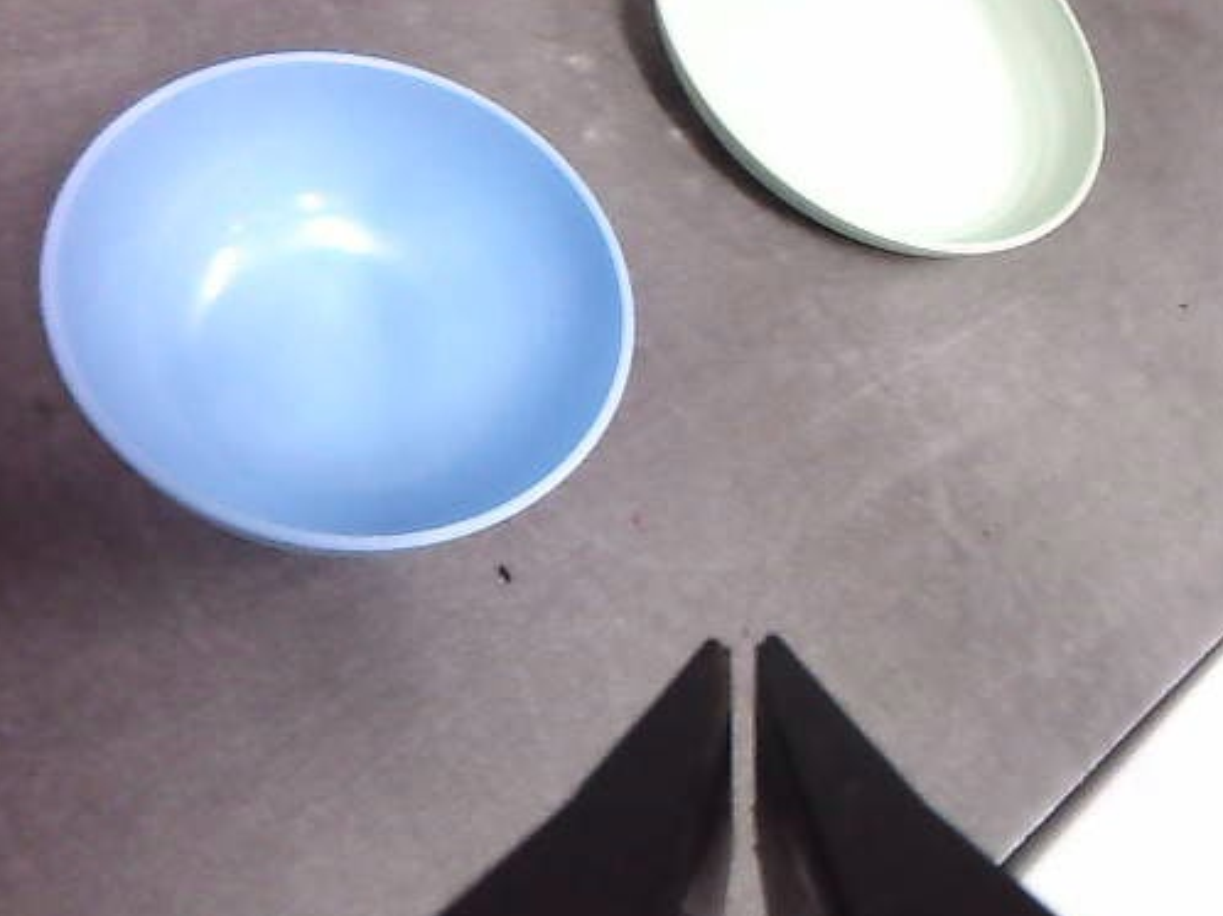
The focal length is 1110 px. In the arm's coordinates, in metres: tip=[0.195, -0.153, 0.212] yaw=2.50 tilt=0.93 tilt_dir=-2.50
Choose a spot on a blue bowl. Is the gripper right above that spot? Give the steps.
Blue bowl: at (337, 298)
Spot straight below the gripper: (481, 885)
Gap right in the picture ~ -0.061 m
Gap up in the picture ~ 0.147 m
Picture right, in the arm's axes = (cos(yaw), sin(yaw)) = (cos(2.50), sin(2.50)) = (-0.801, 0.598)
Picture up, in the arm's axes = (-sin(yaw), cos(yaw)) = (-0.598, -0.801)
Move = gap right * picture right + gap up * picture up = -0.061 * (-0.801, 0.598) + 0.147 * (-0.598, -0.801) = (-0.039, -0.154) m
Target = tip + move = (0.195, -0.153) + (-0.039, -0.154) = (0.156, -0.307) m
Distance to move = sqrt((-0.039)**2 + (-0.154)**2) = 0.159 m
Lined up (within 0.02 m)? 0.159 >= 0.02, so no
